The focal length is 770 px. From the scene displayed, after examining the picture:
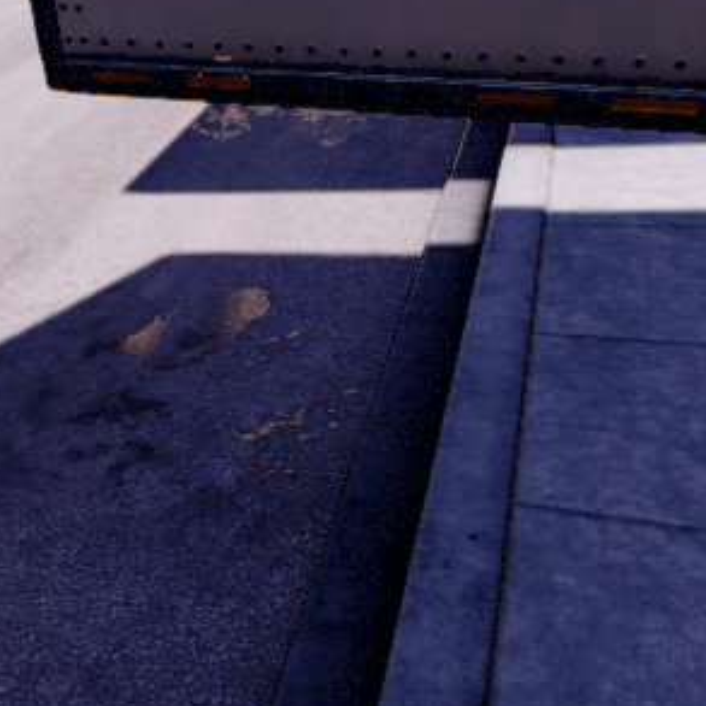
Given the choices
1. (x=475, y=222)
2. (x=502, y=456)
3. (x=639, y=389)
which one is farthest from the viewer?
(x=475, y=222)

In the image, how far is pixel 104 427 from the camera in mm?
4135

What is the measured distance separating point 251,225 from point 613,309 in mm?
2877

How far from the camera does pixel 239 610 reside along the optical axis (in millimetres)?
3111

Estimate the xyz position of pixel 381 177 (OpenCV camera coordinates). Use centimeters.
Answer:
(18, -143, 673)

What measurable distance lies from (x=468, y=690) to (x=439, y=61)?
2136mm

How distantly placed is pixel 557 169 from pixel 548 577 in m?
3.69

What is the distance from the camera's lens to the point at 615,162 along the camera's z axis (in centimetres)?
594

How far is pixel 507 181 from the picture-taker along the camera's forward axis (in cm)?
575

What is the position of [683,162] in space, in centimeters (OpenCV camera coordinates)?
(214, -124, 585)

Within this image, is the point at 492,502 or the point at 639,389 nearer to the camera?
the point at 492,502

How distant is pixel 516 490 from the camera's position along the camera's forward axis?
130 inches

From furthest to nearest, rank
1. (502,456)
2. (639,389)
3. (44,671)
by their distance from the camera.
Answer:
(639,389) → (502,456) → (44,671)

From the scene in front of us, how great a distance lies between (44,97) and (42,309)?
5546 millimetres

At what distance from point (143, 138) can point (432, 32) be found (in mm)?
5844

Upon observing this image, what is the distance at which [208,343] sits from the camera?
4.79 meters

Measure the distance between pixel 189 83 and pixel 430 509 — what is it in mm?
1944

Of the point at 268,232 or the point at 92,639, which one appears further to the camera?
the point at 268,232

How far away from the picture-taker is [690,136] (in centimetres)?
622

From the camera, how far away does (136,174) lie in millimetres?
7224

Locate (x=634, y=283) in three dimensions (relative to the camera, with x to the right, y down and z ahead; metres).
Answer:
(1.47, -0.35, 4.60)

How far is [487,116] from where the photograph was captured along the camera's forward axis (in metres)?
2.97

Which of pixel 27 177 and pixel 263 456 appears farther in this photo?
pixel 27 177
